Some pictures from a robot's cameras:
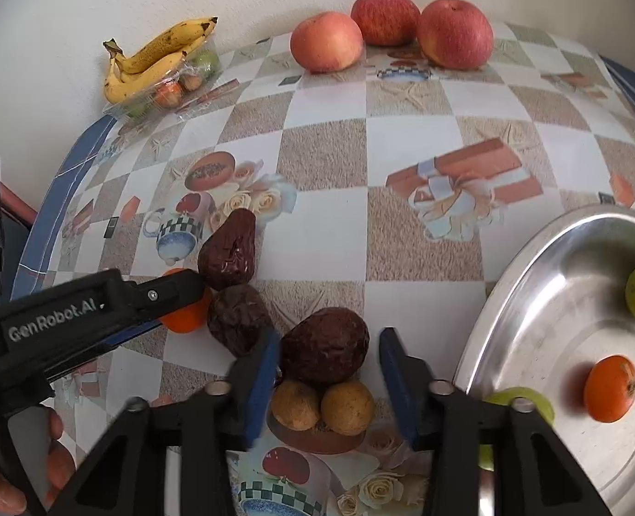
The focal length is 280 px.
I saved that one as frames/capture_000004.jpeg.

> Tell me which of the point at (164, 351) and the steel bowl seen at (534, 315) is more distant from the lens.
point at (164, 351)
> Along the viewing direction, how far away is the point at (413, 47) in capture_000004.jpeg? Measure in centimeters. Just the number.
24
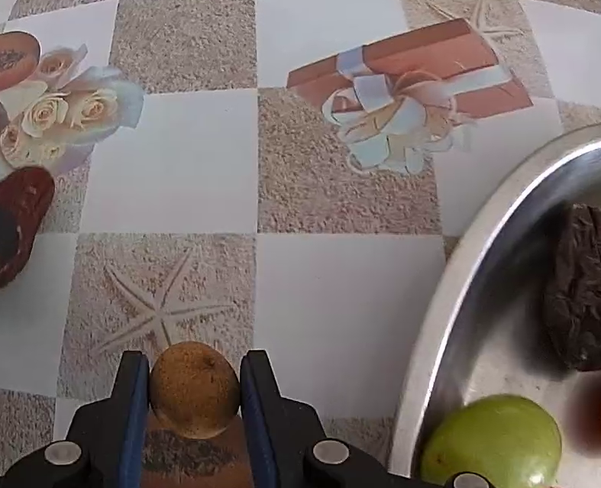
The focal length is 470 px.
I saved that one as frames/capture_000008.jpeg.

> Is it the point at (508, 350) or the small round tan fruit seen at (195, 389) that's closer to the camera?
small round tan fruit seen at (195, 389)
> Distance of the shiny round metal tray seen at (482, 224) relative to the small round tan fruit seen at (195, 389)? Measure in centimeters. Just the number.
9
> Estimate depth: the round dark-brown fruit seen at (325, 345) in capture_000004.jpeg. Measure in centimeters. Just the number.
11
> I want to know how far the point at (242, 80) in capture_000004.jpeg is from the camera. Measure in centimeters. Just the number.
29
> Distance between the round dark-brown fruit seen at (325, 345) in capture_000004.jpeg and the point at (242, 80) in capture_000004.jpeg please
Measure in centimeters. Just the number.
32
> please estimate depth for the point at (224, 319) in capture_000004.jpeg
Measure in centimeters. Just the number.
12
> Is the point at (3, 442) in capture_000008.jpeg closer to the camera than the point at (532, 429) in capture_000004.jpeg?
no
